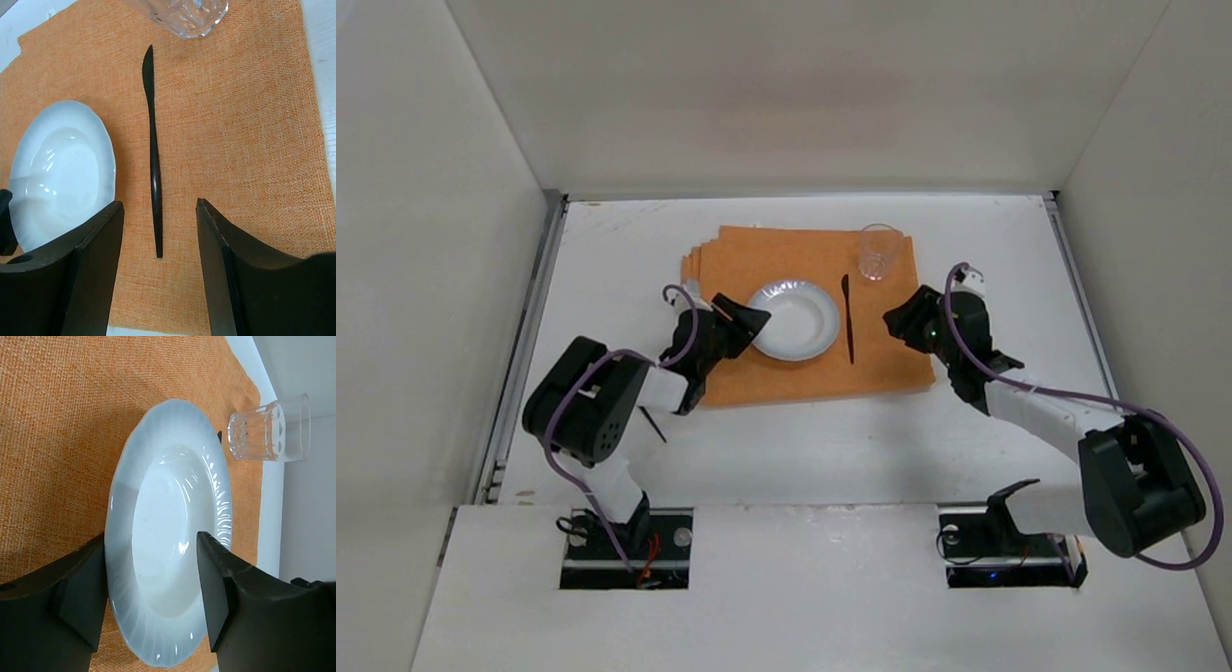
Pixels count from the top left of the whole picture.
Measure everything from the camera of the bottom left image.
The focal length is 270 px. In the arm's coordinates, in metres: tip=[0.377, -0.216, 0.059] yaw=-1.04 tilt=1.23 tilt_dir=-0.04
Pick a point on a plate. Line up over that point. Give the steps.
Plate: pixel (169, 511)
Going straight down, the gripper lands at: (101, 535)
Offset right in the image ≈ 0.063 m
Offset up in the image ≈ 0.015 m
Image right, in the arm's axes = (cos(yaw), sin(yaw)) = (cos(-1.04), sin(-1.04)) = (0.506, -0.862)
Image up, in the arm's axes = (-sin(yaw), cos(yaw)) = (0.862, 0.506)
Move = offset right · image right + offset up · image up = 0.063 · (0.506, -0.862) + 0.015 · (0.862, 0.506) = (0.045, -0.047) m
Goal = tip + move = (0.377, -0.216) + (0.045, -0.047) = (0.422, -0.263) m
Length of the move = √(0.045² + (-0.047)²) = 0.065 m
Lined up to begin with (within 0.02 m)? 0.065 ≥ 0.02, so no
